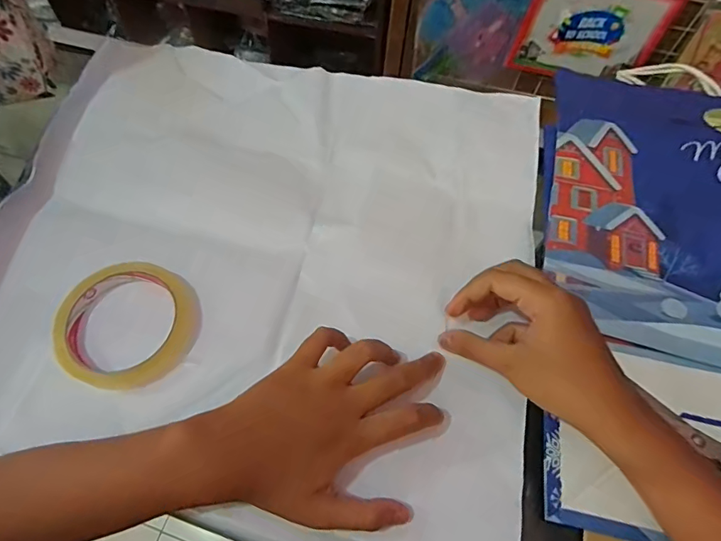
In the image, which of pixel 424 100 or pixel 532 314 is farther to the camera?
pixel 424 100

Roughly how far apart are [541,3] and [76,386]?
1.158 m

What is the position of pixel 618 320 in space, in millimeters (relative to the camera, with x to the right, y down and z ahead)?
(179, 36, 330)

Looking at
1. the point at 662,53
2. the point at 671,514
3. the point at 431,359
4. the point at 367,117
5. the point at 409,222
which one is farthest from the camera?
the point at 662,53

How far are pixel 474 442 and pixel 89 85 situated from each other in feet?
1.482

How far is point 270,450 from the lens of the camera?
246mm

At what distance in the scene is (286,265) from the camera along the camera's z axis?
341 millimetres

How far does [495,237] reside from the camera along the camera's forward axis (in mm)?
368

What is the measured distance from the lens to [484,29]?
3.677 feet

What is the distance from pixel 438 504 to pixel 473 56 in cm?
116.7

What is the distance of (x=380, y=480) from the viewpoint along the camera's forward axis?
0.277 m

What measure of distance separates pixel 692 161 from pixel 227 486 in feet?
1.449

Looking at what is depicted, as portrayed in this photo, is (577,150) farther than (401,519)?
Yes

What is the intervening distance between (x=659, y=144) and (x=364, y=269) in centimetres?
28.8

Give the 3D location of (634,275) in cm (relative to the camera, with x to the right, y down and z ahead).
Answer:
(19.8, 0.4, 34.7)

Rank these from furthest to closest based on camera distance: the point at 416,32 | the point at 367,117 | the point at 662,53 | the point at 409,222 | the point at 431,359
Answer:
the point at 416,32 > the point at 662,53 > the point at 367,117 > the point at 409,222 > the point at 431,359

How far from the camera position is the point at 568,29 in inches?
41.76

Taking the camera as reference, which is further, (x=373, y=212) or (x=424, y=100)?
(x=424, y=100)

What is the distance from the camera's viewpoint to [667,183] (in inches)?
15.29

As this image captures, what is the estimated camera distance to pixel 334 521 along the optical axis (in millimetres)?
246

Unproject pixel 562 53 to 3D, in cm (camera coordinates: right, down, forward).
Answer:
(46.5, -50.3, 110.7)

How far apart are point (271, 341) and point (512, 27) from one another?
1.082 meters

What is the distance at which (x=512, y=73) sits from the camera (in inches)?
47.28
